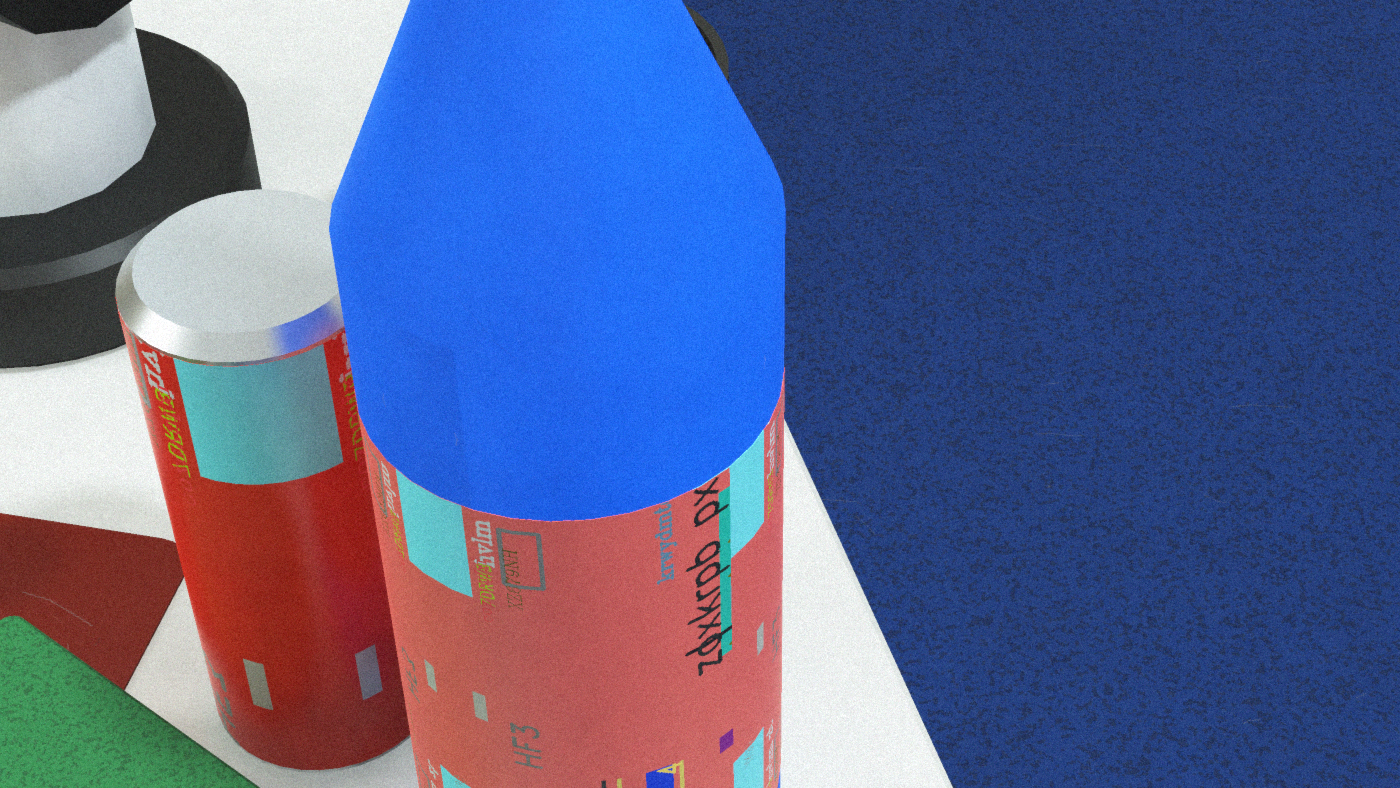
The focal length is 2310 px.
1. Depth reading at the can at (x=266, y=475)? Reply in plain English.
The scene depth at the can at (x=266, y=475) is 46.3 cm.
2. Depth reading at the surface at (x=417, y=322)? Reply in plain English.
The scene depth at the surface at (x=417, y=322) is 36.1 cm.
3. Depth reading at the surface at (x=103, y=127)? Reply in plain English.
The scene depth at the surface at (x=103, y=127) is 63.1 cm.
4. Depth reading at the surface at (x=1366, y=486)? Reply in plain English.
The scene depth at the surface at (x=1366, y=486) is 183.2 cm.
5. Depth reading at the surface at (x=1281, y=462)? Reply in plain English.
The scene depth at the surface at (x=1281, y=462) is 185.3 cm.
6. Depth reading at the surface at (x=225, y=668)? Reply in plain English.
The scene depth at the surface at (x=225, y=668) is 51.2 cm.
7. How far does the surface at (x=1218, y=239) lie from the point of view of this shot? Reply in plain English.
From the viewpoint of this photo, the surface at (x=1218, y=239) is 206.3 cm away.
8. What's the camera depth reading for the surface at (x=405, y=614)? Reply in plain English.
Looking through the camera, the surface at (x=405, y=614) is about 42.2 cm away.
